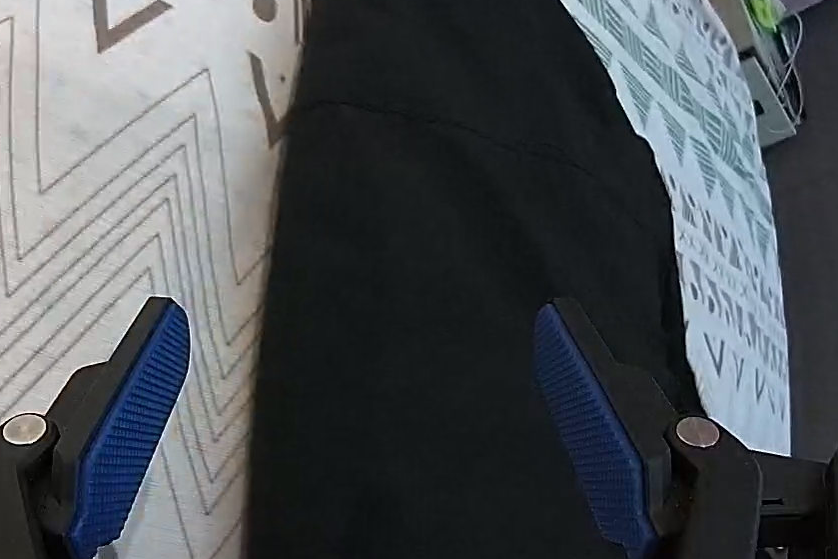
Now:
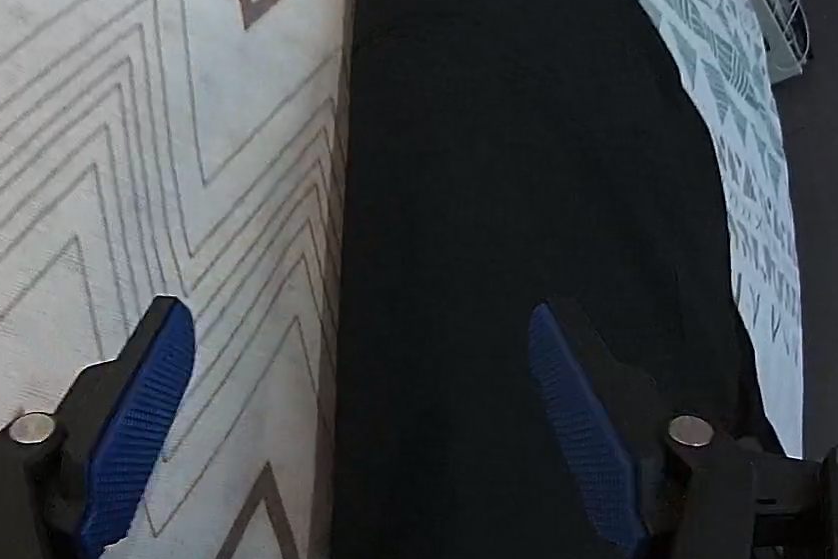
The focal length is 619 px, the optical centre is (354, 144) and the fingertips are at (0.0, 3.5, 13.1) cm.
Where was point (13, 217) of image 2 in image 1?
[80, 312]
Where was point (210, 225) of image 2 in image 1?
[242, 319]
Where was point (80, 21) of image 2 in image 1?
[132, 141]
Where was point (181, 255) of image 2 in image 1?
[219, 344]
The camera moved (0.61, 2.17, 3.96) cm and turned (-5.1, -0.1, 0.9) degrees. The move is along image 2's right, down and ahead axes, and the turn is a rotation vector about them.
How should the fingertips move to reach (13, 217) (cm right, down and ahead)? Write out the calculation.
In image 1: (80, 312)
Lens distortion: too large to triangulate
Estimated depth ≈ 16.6 cm
Right of the camera ≈ -10.3 cm
Down from the camera ≈ 2.2 cm
Offset = (right, down, depth) − fingertips = (-10.3, 2.2, 16.6) − (0.0, 3.5, 13.1) = (-10.3, -1.3, 3.5) cm
If I closed now, would that point be between the fingertips? no
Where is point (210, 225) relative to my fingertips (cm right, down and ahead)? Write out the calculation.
In image 1: (242, 319)
Lens distortion: small
Corrected for the turn = (242, 319) rotated by (5.1, 0.1, -0.9) degrees = (248, 262)
Disparity in x = 248 − 210 = 38 px
Pixels from centre = 248 − 354 = -106 px
Depth = (focal length × move right − pixels from centre × move ahead) ÷ disparity = (619 × 0.61 − (-106) × 3.96) ÷ 38 = (377.59 − (-419.76)) ÷ 38 = 797.35 ÷ 38 = 21.0 cm
Right of the camera = (x − centre x) × depth ÷ focal length = (210 − 354) × 21.0 ÷ 619 = -4.9 cm
Down from the camera = (y − centre y) × depth ÷ focal length = (225 − 144) × 21.0 ÷ 619 = 2.7 cm
Offset = (right, down, depth) − fingertips = (-4.9, 2.7, 21.0) − (0.0, 3.5, 13.1) = (-4.9, -0.8, 7.9) cm
If I closed now, would that point be between the fingertips? no
